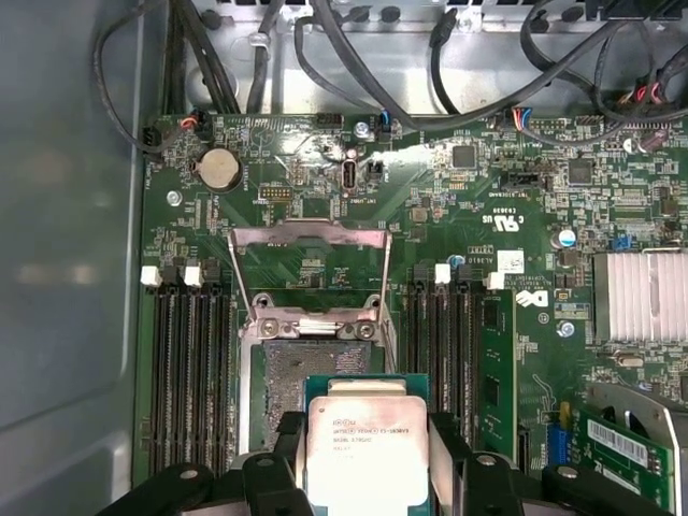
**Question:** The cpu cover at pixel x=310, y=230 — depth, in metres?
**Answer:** ~0.21 m

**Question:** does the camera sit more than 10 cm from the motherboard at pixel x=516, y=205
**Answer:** Yep

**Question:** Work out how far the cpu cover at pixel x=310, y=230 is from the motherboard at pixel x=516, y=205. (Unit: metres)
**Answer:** ~0.10 m

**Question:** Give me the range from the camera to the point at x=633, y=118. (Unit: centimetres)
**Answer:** ~20 cm

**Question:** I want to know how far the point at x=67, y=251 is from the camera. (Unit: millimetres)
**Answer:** ~162 mm

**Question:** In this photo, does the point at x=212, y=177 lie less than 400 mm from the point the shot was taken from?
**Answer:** Yep

